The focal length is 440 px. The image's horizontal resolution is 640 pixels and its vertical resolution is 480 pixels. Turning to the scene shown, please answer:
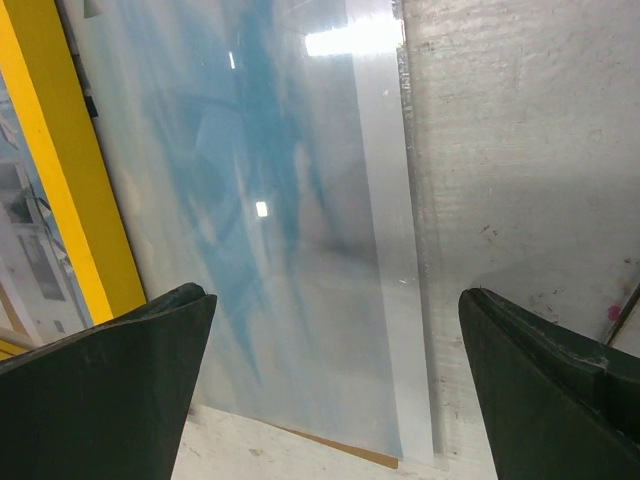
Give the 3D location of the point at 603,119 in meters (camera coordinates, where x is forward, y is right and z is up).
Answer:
(0.112, 0.077, 0.033)

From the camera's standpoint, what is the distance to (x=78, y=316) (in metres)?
0.286

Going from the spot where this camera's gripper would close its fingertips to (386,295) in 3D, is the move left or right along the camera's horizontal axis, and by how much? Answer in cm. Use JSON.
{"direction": "right", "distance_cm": 2.1}

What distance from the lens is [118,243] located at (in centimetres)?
22.3

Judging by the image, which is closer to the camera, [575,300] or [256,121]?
[575,300]

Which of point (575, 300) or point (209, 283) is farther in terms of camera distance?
point (209, 283)

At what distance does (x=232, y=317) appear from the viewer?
217mm

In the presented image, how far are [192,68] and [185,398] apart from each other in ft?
0.393

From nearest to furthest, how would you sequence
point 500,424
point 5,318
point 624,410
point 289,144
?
point 624,410
point 500,424
point 289,144
point 5,318

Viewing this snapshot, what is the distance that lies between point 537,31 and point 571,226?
0.056 meters

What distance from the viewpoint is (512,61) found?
0.118 m

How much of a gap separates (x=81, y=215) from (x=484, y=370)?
18.6 centimetres

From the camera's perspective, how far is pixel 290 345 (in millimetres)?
205

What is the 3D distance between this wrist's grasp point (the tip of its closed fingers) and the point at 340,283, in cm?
2.8

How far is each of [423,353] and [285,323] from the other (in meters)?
0.065

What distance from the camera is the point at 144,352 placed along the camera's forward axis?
102 mm

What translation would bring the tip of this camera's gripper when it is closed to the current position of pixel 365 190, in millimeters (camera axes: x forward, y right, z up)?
(6, 12, 36)

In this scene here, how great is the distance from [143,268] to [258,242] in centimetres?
8.1

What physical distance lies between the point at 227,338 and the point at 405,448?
10.2 centimetres

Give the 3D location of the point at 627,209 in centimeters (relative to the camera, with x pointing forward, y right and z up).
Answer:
(11.7, 8.7, 0.9)

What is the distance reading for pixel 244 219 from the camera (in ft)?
0.616

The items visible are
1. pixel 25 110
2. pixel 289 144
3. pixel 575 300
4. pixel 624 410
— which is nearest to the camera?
pixel 624 410

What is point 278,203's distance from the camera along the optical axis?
6.93 inches

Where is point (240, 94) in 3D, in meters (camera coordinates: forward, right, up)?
(0.164, -0.030, 0.054)

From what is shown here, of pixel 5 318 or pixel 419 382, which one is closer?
pixel 419 382

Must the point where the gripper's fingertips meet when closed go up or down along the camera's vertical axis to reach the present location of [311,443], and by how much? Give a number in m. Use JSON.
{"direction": "down", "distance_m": 0.089}

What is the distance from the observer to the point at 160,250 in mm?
221
